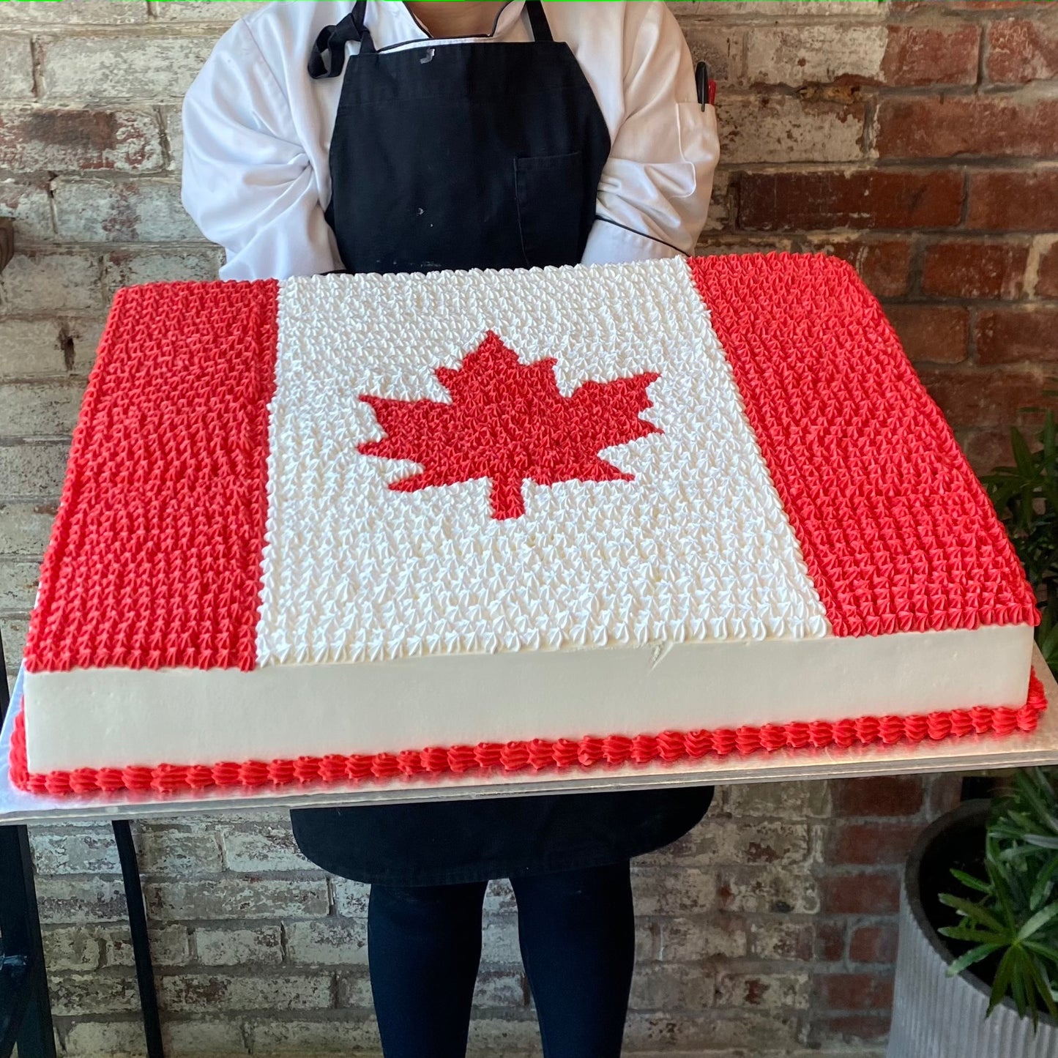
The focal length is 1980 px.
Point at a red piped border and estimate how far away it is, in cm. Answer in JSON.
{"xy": [537, 755], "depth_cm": 126.8}
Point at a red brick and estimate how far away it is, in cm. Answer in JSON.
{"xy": [851, 199], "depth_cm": 191.1}
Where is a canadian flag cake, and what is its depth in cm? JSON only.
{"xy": [508, 529], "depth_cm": 129.3}
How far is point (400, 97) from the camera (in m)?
1.67
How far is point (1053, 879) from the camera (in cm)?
170.8
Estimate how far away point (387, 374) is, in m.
1.44
